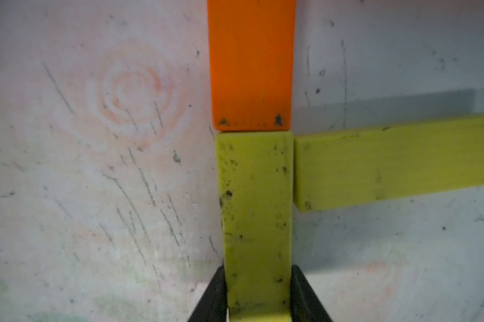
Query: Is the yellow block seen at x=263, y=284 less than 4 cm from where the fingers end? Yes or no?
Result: Yes
